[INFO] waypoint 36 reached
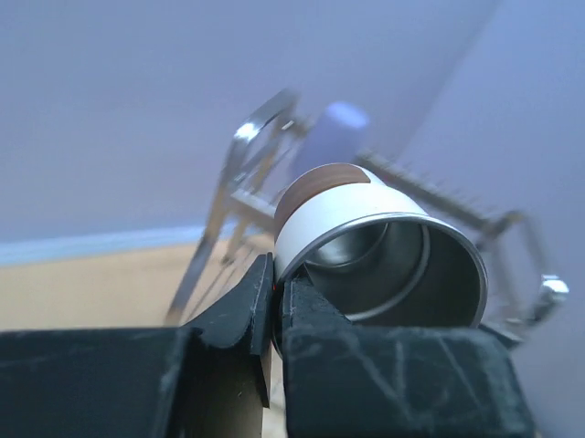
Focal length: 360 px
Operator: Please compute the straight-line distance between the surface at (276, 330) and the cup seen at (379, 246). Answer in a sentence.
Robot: A straight line from the surface at (276, 330) to the cup seen at (379, 246) would be 7.9 cm long.
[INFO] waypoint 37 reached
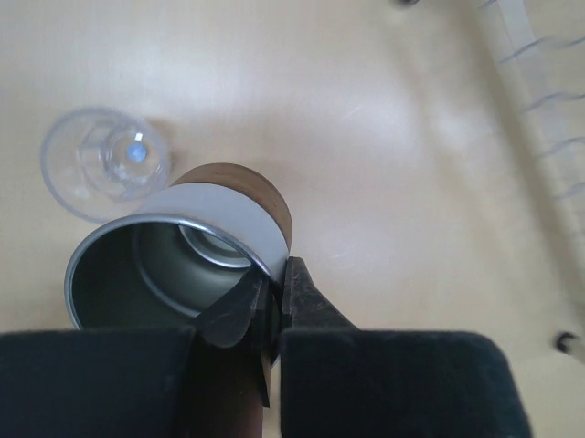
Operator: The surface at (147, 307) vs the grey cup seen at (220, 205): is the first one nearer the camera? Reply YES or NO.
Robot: NO
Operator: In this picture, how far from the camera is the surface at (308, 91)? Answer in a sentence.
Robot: In camera coordinates, the surface at (308, 91) has a depth of 26.7 cm.
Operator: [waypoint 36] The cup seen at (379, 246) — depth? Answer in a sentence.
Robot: The cup seen at (379, 246) is at a depth of 18.2 cm.
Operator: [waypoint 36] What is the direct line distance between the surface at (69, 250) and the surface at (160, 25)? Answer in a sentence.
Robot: The direct distance between the surface at (69, 250) and the surface at (160, 25) works out to 43.7 cm.
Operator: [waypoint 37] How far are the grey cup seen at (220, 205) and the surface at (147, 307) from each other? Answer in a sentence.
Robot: The direct distance between the grey cup seen at (220, 205) and the surface at (147, 307) works out to 6.7 cm.
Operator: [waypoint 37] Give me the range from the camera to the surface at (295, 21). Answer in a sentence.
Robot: From the lens, the surface at (295, 21) is about 25.2 cm away.
